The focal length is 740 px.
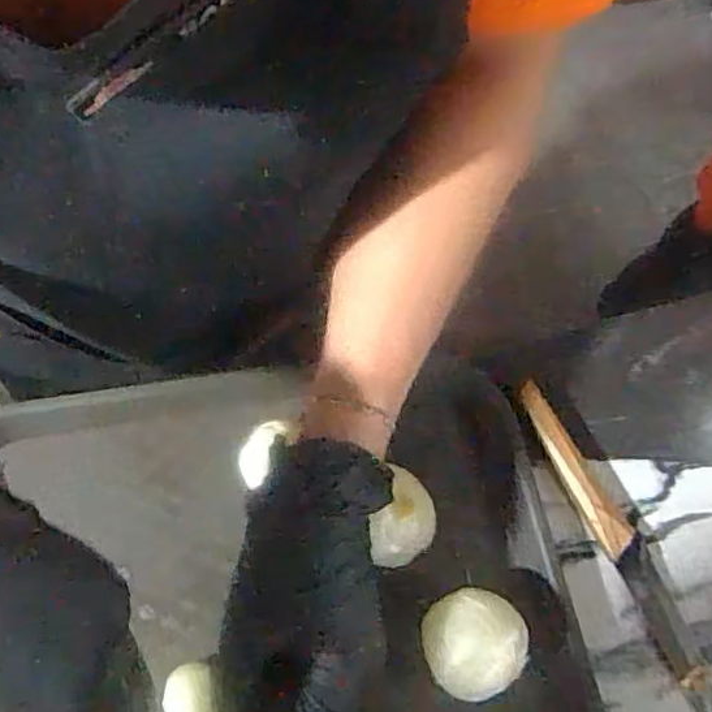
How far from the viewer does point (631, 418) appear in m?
0.491

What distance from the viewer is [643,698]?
41.7cm

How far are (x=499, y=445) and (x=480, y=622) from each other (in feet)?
0.371

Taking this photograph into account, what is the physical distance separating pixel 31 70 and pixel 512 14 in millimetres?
187

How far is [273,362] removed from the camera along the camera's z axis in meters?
0.394

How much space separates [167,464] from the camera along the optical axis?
433mm

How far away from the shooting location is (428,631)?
1.277ft

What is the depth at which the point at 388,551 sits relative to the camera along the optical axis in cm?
39.7

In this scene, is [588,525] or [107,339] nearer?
[107,339]

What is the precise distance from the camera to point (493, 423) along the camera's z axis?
457 millimetres

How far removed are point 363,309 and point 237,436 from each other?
138mm

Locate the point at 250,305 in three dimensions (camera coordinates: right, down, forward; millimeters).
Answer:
(-54, -25, 365)

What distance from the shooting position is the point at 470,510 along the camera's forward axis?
0.451 metres

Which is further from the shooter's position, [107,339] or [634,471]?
[634,471]

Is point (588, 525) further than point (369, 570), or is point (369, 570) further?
point (588, 525)

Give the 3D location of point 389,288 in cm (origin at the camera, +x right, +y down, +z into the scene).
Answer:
(1.4, -3.2, 35.2)

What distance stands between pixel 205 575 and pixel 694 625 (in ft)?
0.917

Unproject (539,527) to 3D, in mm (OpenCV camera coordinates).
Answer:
(101, 97, 430)

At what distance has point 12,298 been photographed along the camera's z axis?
1.050 feet

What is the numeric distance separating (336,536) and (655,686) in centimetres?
20.7

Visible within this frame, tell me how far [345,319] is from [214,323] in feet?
0.226
